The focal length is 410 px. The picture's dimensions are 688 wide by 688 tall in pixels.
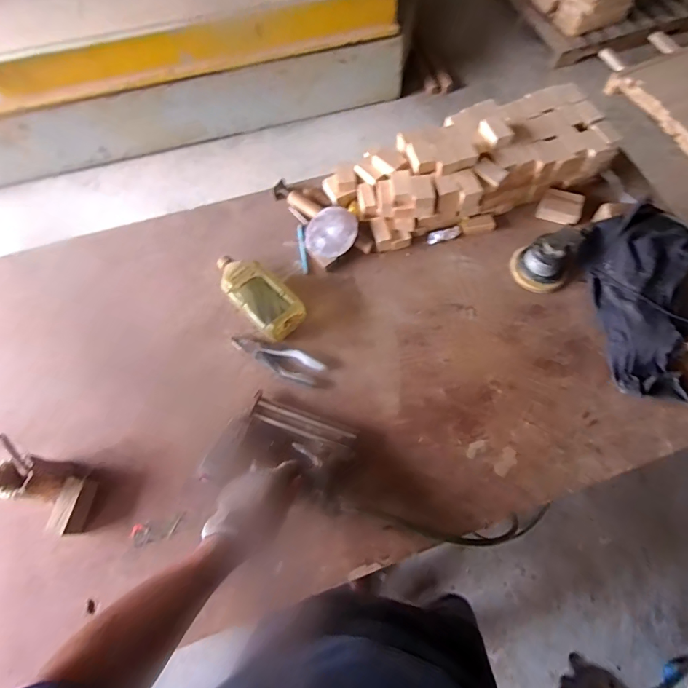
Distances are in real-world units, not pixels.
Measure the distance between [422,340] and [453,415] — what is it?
0.16 meters

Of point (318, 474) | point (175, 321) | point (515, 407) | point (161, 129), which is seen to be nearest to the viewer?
point (318, 474)

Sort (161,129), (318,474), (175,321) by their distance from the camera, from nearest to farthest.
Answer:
(318,474) < (175,321) < (161,129)

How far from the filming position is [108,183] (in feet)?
6.37

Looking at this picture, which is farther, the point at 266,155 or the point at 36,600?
the point at 266,155

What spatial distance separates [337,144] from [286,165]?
0.26 m

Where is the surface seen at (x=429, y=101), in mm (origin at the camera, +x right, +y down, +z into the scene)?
(431, -1210, 1938)

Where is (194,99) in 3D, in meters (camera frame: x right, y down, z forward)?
(-0.649, -1.070, 1.781)

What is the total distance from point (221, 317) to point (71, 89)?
150.7 centimetres

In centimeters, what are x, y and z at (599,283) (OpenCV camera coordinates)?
(52.4, -12.4, 78.5)

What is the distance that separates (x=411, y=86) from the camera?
1999mm

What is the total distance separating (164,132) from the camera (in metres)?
1.84

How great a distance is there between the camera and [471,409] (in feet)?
2.41

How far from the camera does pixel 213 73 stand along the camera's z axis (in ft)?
5.64

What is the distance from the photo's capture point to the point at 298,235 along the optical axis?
898mm

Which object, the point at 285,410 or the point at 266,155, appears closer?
the point at 285,410

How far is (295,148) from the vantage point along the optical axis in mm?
1922

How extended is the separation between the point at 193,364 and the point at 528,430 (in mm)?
642

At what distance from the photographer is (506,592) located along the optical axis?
4.093ft

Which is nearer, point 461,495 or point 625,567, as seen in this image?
point 461,495

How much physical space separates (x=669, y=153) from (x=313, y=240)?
1.84 m

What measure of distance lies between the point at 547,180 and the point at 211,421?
0.85 m

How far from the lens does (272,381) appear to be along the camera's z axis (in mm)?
783
